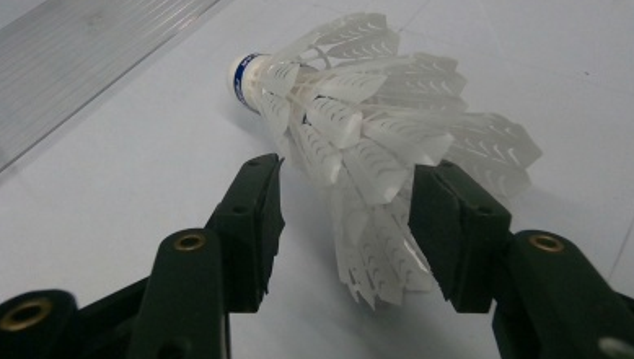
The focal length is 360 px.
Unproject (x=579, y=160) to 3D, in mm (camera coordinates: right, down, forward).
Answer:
(98, -7, 130)

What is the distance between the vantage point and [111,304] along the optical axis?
0.063 m

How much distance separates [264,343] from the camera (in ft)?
0.383

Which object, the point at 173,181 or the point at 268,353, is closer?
the point at 268,353

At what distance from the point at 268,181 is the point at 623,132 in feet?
0.450

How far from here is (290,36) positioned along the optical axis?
0.204 m

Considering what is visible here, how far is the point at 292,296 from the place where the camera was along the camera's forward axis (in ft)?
0.405

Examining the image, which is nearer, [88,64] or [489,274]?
[489,274]

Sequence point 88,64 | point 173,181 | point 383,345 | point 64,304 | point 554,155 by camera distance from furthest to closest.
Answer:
1. point 88,64
2. point 173,181
3. point 554,155
4. point 383,345
5. point 64,304

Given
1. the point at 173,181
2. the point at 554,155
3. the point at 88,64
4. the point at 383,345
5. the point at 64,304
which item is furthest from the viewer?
the point at 88,64

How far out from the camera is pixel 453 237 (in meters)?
0.074

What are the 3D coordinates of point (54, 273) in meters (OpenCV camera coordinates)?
(-0.109, 0.039, 0.147)

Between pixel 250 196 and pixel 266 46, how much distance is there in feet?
0.487

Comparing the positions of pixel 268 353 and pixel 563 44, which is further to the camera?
pixel 563 44

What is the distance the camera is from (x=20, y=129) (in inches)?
8.00

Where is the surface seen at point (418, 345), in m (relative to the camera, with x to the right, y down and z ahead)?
(0.031, 0.050, 0.108)

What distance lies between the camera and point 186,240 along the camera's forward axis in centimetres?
7.1

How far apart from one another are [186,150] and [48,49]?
0.546ft

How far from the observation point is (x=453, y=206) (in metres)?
0.075

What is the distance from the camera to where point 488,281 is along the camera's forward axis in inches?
2.79

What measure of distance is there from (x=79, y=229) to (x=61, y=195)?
0.027 metres

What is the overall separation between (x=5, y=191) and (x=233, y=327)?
14.8cm

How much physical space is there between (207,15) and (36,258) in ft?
0.562
